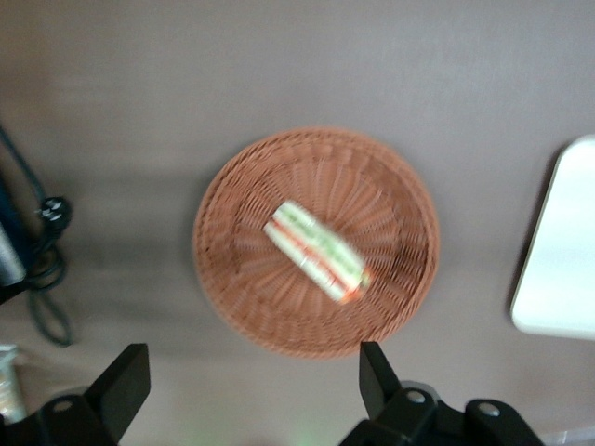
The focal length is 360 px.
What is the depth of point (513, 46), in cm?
41.1
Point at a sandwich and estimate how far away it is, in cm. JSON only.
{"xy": [316, 251], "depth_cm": 39.1}
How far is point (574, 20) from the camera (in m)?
0.403
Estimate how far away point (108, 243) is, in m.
0.493
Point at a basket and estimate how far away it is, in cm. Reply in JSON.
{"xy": [241, 289], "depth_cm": 48.4}
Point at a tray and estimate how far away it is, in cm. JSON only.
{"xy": [562, 251], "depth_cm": 47.7}
